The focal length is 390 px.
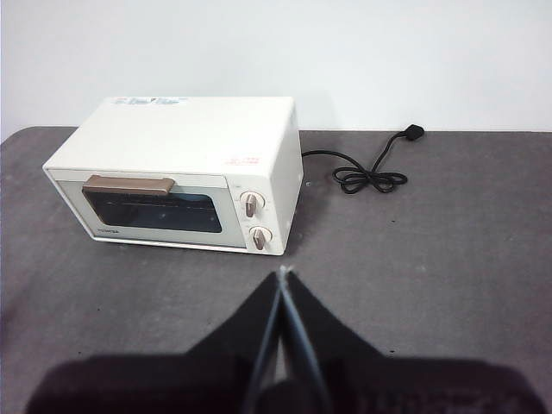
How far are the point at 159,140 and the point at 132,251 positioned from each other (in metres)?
0.23

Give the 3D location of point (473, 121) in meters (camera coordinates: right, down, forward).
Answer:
(0.422, -0.188, 0.868)

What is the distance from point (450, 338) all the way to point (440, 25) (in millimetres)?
561

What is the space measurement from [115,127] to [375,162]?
1.670 feet

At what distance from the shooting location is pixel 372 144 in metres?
0.89

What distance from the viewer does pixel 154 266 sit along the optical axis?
68.8 cm

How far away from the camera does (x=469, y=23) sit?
725mm

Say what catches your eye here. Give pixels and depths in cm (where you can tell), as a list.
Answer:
- oven (177, 172): 54.3 cm
- cord (366, 172)

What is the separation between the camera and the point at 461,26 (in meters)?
0.73

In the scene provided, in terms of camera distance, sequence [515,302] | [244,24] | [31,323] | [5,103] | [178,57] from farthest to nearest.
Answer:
[5,103], [178,57], [244,24], [31,323], [515,302]

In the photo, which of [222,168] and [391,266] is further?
[391,266]

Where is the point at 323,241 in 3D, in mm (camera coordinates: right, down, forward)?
(72, 65, 696)

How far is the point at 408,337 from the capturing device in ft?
1.83

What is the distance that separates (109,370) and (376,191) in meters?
0.75

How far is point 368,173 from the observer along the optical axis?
2.548ft

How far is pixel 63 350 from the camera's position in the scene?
58.8cm

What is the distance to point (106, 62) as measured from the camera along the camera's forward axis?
89.3 centimetres

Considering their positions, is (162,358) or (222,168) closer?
(162,358)
